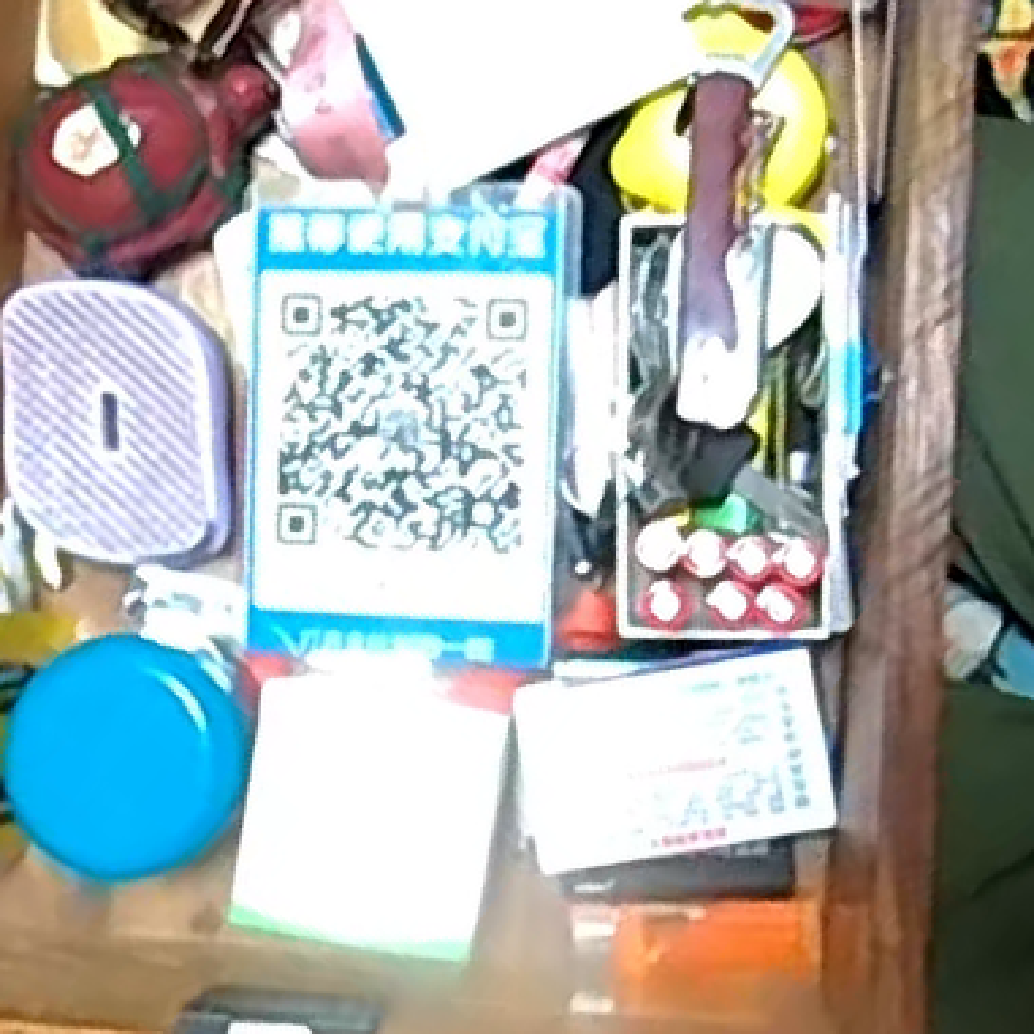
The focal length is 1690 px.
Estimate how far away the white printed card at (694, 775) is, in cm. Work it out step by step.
Edges: (516, 783), (828, 738)
Physical size ≈ 9.5 cm
Size in the image = √((828 - 516)² + (783 - 738)²) = 315 px
Distance from the camera = focal length × physical size / size in the image = 1690 × 9.5 / 315 = 51.0 cm
